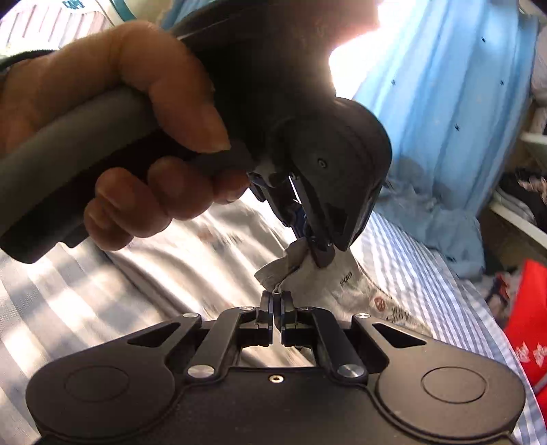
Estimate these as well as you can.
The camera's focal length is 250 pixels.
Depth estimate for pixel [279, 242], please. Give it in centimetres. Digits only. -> 33.0
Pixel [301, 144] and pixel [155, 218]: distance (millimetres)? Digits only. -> 65
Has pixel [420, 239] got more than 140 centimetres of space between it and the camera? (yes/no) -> No
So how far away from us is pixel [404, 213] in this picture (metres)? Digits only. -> 1.025
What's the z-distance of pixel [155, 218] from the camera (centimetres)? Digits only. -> 8.5
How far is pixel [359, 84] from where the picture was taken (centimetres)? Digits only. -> 110.3
